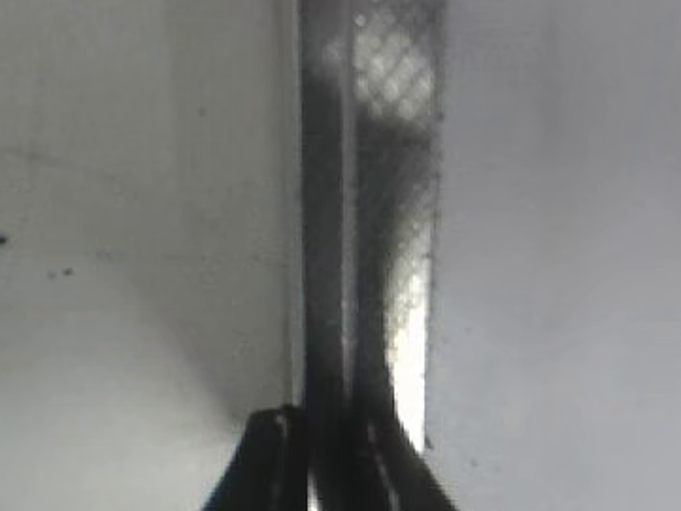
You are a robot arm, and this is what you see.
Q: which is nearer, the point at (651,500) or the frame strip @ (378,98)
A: frame strip @ (378,98)
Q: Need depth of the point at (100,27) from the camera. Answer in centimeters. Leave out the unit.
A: 10.2
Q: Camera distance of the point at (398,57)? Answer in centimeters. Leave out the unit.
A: 10.5
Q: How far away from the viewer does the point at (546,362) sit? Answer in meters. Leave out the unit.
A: 0.125
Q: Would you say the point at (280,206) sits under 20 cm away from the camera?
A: Yes
